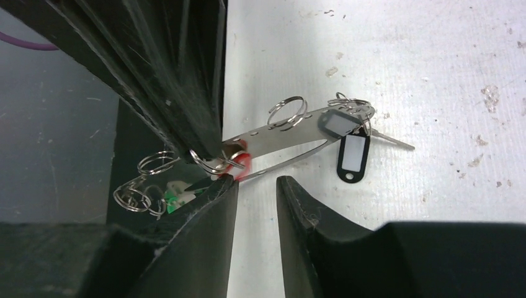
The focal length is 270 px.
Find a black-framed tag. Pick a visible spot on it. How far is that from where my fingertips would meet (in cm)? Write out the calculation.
Where the fingertips would meet: at (255, 181), depth ≈ 14.9 cm
Black-framed tag: at (355, 143), depth ≈ 22.2 cm
Forward = object depth − fingertip depth = 22.2 − 14.9 = 7.3 cm
Right of the fingertips ≈ 8.1 cm
Down from the fingertips ≈ -2.3 cm
Distance = √(forward² + right² + down²) = √(7.3² + 8.1² + (-2.3)²) = 11.1 cm
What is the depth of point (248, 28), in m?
0.284
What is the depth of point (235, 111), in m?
0.271
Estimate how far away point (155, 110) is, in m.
0.105
